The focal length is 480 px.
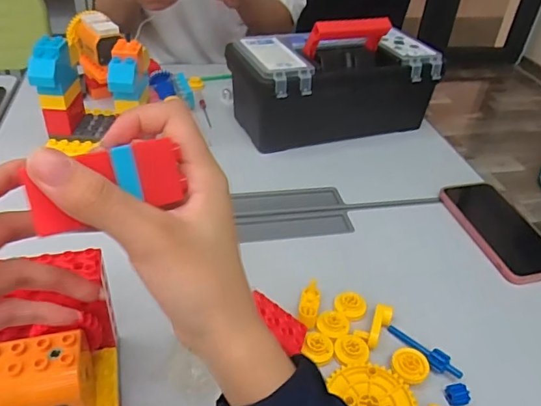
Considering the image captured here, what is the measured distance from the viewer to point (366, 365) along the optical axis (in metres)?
0.422

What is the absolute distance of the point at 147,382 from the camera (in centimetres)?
41.4

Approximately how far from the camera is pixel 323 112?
700 mm

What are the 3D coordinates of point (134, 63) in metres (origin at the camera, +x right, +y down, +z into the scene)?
(-0.166, -0.170, 0.586)

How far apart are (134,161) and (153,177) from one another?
1.1 cm

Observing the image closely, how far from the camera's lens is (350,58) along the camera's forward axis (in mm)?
715

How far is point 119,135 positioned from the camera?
0.249 meters

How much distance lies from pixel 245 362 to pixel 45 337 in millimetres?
177

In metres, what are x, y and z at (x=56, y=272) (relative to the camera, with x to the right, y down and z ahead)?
(-0.119, 0.039, 0.268)

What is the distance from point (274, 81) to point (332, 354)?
0.361 metres

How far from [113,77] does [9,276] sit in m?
0.387

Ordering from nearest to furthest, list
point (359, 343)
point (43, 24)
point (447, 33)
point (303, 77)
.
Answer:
point (359, 343) → point (303, 77) → point (43, 24) → point (447, 33)

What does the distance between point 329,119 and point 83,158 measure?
0.536 meters

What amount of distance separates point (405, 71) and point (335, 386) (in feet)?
1.585

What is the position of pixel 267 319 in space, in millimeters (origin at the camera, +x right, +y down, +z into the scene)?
(-3, 103, 429)

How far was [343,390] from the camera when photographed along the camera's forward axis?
1.334ft

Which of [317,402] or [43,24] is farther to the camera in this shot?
[43,24]

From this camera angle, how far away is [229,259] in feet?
0.787

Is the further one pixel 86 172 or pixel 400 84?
pixel 400 84

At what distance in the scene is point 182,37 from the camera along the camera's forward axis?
107.7 centimetres

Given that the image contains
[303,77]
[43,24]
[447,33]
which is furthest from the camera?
[447,33]

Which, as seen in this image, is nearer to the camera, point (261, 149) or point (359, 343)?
point (359, 343)

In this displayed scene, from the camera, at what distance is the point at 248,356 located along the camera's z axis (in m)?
0.227
